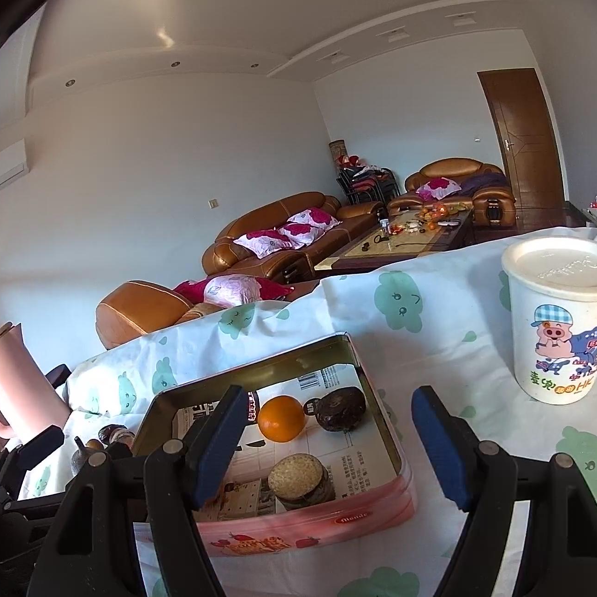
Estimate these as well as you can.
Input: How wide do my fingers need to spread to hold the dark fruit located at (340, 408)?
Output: 3.9cm
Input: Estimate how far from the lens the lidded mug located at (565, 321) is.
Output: 11.5cm
